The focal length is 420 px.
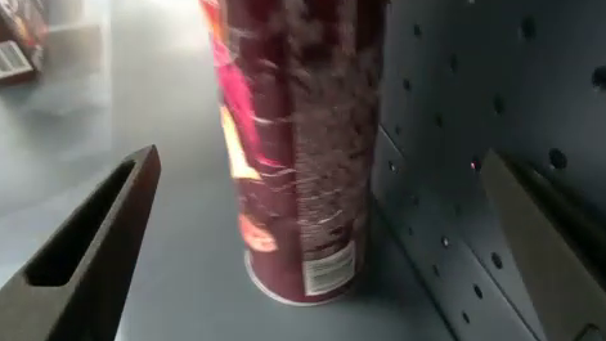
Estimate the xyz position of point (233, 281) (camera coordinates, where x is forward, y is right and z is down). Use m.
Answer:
(0.244, -0.041, 0.065)

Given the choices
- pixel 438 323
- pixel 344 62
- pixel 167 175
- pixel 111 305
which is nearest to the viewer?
pixel 111 305

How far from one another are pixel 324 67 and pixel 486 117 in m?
0.058

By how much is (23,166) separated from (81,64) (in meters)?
0.126

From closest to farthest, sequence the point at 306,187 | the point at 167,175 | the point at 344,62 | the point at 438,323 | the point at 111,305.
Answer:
the point at 111,305 < the point at 344,62 < the point at 306,187 < the point at 438,323 < the point at 167,175

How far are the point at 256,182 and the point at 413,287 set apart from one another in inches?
5.30

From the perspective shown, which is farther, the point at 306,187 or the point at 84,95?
the point at 84,95

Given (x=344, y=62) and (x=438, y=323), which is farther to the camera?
(x=438, y=323)

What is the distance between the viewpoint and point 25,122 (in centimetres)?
33.9

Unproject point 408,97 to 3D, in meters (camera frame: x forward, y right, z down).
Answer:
(0.182, 0.045, -0.031)

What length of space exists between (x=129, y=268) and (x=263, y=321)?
144mm

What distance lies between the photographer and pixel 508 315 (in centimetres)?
15.7

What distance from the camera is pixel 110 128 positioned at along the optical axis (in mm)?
335

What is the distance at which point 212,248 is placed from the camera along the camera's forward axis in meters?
0.260

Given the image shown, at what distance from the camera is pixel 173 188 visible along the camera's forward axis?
0.964 ft

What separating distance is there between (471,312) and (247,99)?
137mm

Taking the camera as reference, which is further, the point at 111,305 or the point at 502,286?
the point at 502,286

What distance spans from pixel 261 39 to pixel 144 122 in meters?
0.264

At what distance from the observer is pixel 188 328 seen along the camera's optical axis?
22.7cm

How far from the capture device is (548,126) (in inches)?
4.43

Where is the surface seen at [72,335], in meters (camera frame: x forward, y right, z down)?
(0.073, -0.041, 0.029)

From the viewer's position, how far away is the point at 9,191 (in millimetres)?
294

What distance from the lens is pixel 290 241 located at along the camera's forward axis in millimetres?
166
